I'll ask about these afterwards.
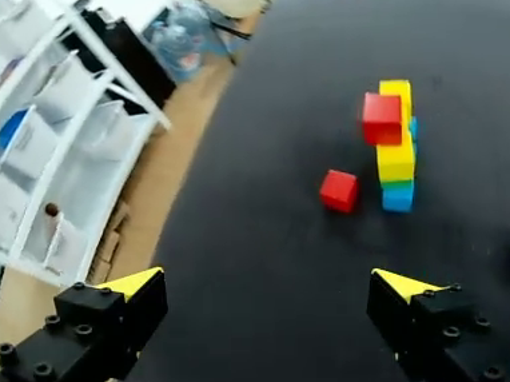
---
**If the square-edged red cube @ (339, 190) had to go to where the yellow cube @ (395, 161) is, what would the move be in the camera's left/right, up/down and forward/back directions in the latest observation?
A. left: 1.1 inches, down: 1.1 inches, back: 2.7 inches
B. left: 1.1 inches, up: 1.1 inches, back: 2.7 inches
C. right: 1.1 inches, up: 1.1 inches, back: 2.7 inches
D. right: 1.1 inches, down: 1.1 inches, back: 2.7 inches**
C

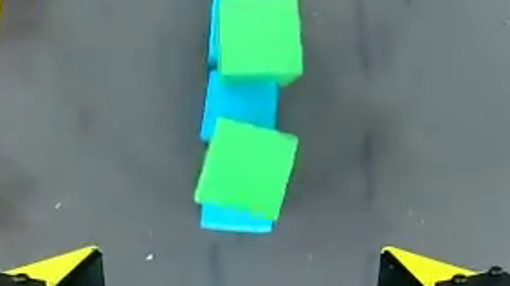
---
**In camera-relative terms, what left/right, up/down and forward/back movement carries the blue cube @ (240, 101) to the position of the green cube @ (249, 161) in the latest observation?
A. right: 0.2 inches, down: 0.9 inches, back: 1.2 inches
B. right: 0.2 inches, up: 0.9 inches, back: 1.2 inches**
A

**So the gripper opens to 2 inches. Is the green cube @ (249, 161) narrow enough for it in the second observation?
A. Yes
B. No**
A

